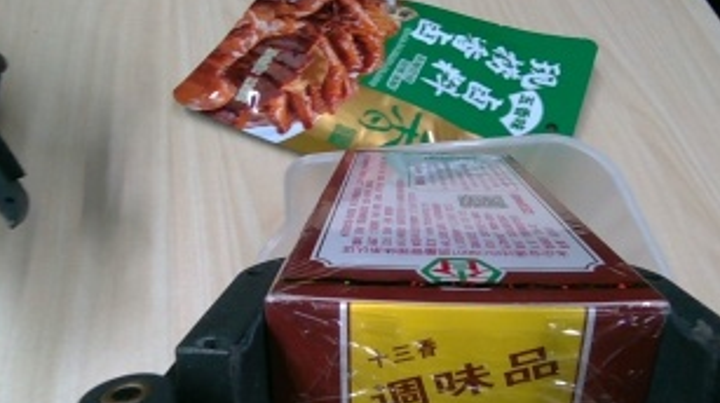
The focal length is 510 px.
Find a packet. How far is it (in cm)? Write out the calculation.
Location: (345, 69)
Endpoints: (225, 37), (574, 130)
Apparent size = sqrt((574 - 225)^2 + (130 - 37)^2) = 361 px
Real size: about 22.9 cm
Depth = focal length * real size / apparent size = 510 * 22.9 / 361 = 32.4 cm
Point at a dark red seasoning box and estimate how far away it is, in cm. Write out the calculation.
Location: (460, 315)
Endpoints: (273, 286), (655, 292)
Apparent size = sqrt((655 - 273)^2 + (292 - 286)^2) = 382 px
Real size: about 5.7 cm
Depth = focal length * real size / apparent size = 510 * 5.7 / 382 = 7.6 cm
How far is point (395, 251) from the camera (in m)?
0.088
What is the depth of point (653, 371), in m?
0.077
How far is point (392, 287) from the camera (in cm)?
7.6
